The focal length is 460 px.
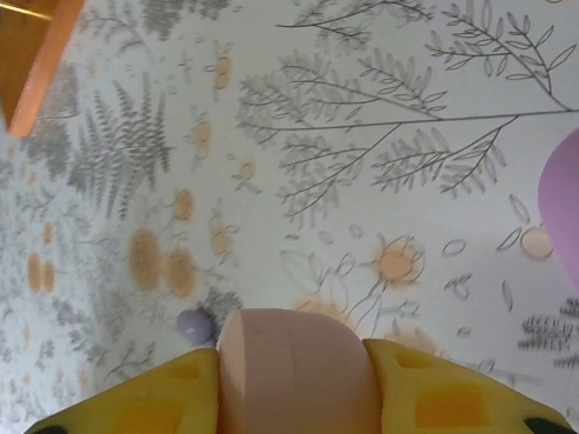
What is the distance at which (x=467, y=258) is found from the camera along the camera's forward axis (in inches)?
5.93

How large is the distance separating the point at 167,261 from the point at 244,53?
0.426 ft

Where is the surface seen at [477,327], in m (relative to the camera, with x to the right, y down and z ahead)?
(0.060, 0.036, 0.150)

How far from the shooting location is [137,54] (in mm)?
297

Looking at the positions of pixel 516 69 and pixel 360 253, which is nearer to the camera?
pixel 516 69

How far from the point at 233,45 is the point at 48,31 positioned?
0.227 metres

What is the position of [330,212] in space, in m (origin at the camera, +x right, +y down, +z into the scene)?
(0.017, -0.002, 0.190)

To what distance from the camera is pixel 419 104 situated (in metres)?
0.160

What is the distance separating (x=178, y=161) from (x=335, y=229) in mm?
121

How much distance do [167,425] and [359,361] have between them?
1.32 inches

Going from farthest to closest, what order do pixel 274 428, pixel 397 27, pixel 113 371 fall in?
pixel 113 371 > pixel 397 27 > pixel 274 428

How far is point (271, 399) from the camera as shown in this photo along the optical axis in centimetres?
7.4

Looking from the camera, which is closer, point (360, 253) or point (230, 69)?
point (360, 253)

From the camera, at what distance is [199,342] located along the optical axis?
243 mm

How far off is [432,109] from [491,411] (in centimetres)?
11.3

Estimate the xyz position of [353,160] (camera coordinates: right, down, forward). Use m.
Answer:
(0.025, -0.022, 0.181)

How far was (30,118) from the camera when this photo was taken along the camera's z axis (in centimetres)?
43.2

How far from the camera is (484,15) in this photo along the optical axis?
0.471ft

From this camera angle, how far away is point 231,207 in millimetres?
234

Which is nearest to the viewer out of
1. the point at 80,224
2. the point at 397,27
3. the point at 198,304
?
the point at 397,27

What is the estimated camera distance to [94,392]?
1.159 feet

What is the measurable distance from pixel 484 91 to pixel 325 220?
0.079m
